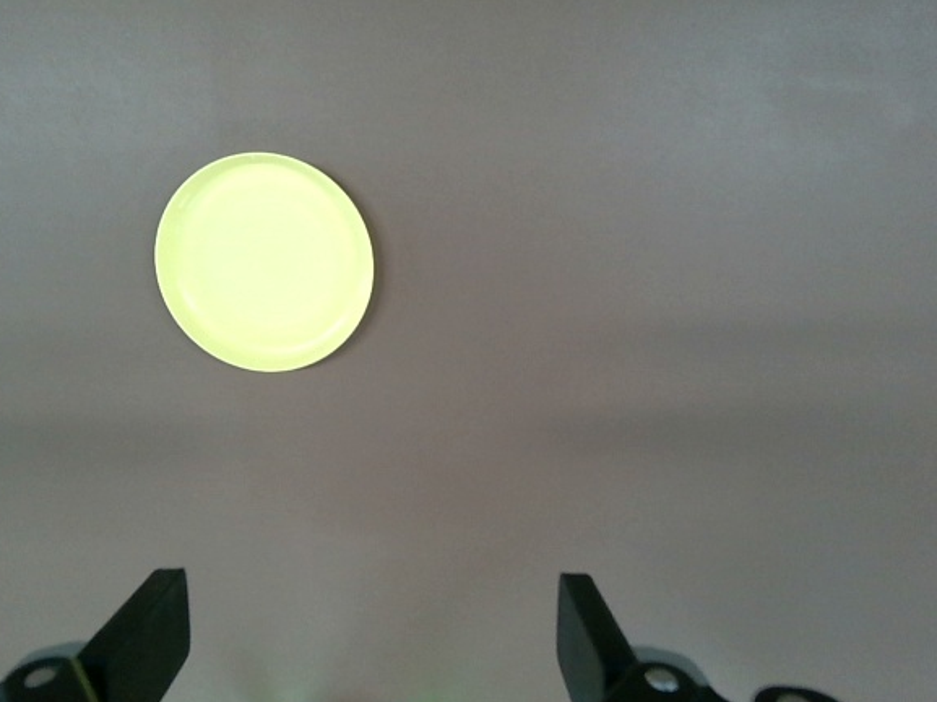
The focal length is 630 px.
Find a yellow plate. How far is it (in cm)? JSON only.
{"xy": [263, 259], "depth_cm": 54.6}
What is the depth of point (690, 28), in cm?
49.7
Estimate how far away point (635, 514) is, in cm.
61.3
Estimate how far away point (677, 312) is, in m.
0.558
